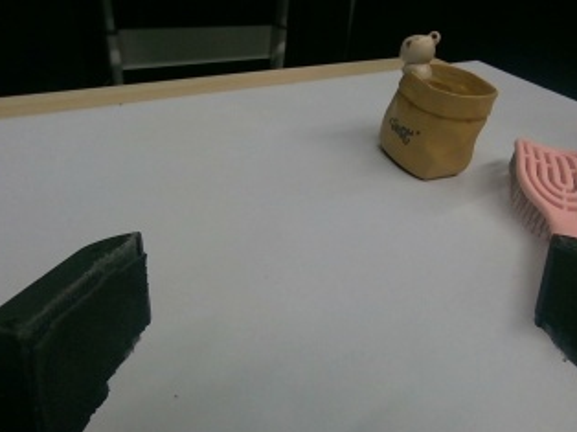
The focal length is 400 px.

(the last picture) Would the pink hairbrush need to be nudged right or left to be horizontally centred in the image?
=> left
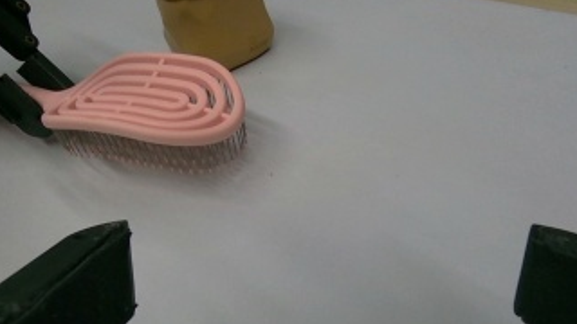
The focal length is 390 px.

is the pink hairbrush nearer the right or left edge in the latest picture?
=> left
